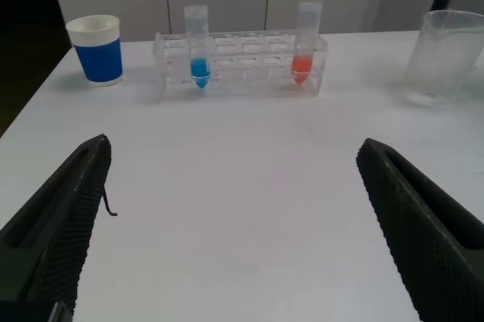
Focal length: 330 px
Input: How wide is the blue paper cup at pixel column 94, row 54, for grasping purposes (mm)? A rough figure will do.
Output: 62 millimetres
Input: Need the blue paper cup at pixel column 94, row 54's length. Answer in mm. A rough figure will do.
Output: 109 millimetres
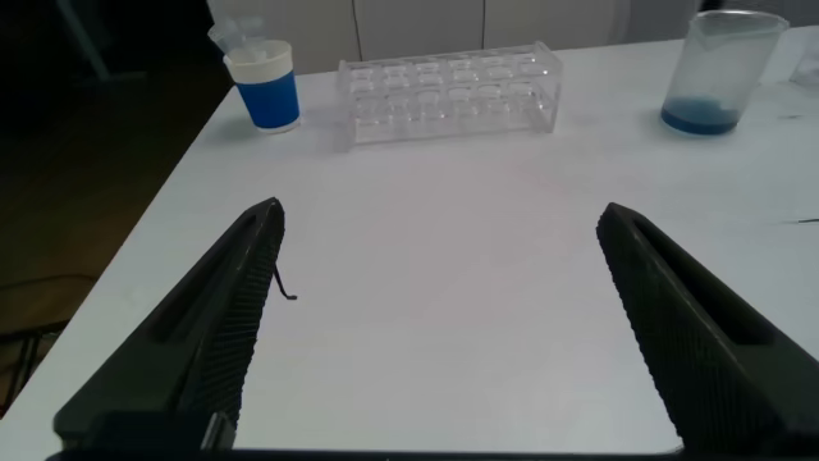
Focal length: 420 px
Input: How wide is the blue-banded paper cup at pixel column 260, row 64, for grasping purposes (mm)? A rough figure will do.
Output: 62 millimetres
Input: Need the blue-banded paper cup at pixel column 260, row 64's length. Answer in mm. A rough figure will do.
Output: 103 millimetres
